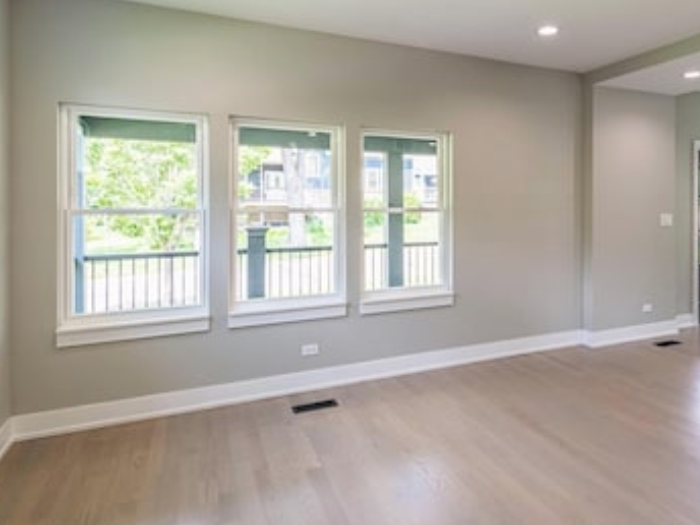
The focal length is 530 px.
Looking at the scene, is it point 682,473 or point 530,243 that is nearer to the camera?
point 682,473

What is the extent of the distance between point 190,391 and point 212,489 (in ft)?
4.10

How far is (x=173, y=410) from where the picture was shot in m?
4.06

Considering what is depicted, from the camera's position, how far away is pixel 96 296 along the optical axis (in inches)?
159

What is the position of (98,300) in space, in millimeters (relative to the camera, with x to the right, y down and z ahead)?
(-1617, 234, 4033)

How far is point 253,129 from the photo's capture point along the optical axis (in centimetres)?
420

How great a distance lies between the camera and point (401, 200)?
15.2ft

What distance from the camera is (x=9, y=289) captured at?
3.74 metres

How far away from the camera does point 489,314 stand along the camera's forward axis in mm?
4828

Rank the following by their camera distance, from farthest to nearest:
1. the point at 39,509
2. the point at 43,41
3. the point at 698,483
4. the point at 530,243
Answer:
the point at 530,243
the point at 43,41
the point at 39,509
the point at 698,483

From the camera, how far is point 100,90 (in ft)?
12.5

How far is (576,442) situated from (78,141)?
3751mm

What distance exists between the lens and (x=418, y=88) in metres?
4.43

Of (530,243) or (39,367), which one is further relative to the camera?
(530,243)

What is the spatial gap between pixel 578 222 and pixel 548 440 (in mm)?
2731

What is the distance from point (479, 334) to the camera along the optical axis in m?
4.80

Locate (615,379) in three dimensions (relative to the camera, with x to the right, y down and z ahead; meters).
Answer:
(2.21, 0.98, 4.05)

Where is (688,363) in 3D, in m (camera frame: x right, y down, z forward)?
(3.09, 0.93, 4.30)

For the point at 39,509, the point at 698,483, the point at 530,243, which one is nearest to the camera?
the point at 698,483

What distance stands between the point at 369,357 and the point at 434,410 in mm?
904

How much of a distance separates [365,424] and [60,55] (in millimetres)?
3055

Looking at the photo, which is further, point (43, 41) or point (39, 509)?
point (43, 41)

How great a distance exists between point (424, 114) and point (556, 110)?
1486 mm
